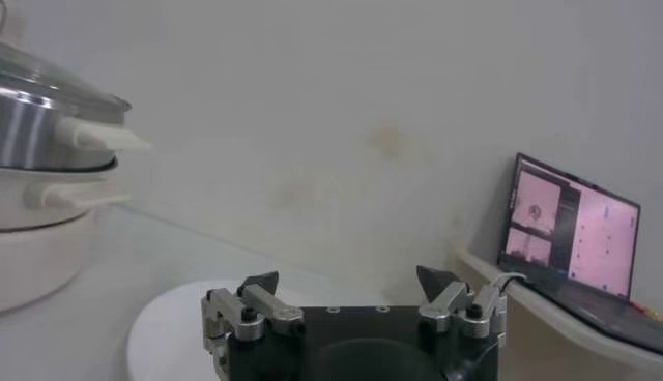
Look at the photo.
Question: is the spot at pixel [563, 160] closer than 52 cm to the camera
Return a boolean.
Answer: false

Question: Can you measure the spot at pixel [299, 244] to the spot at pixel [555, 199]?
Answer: 59.1 cm

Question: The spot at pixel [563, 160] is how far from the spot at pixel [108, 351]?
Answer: 94.5 cm

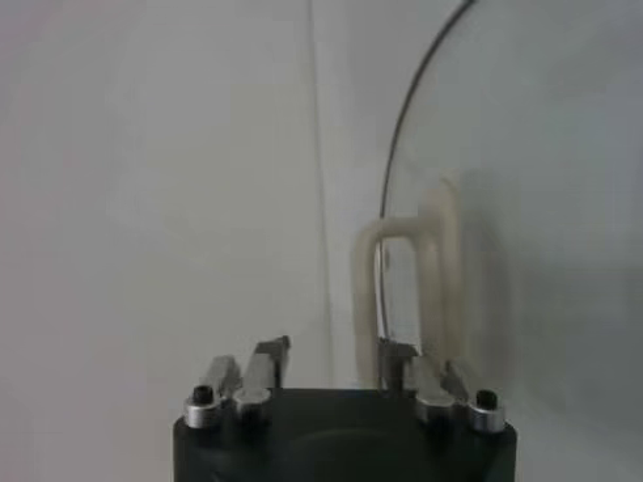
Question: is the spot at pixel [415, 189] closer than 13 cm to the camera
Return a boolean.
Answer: false

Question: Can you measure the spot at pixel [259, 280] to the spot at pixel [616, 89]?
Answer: 43.8 cm

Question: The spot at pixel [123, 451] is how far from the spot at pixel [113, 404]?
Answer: 6.1 cm

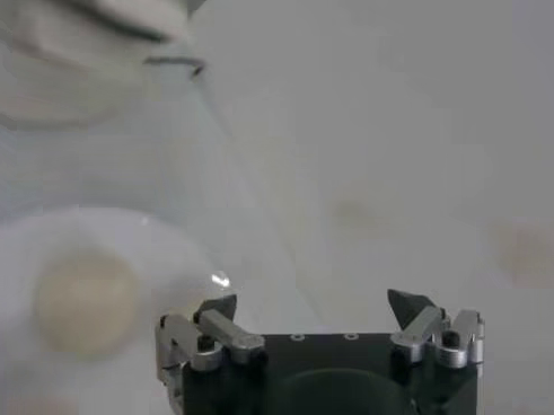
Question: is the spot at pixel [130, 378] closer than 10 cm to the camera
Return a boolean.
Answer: false

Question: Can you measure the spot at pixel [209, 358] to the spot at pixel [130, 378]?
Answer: 21.6 cm

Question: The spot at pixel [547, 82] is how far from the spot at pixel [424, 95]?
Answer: 14.3 cm

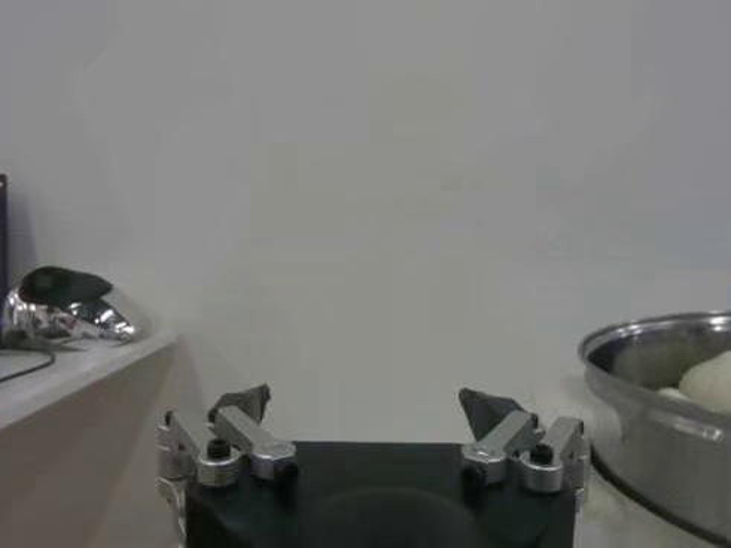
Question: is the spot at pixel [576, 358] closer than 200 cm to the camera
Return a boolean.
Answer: true

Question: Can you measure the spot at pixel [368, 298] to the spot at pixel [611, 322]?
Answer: 33.0 cm

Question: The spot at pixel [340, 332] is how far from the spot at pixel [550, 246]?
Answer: 31.5 cm

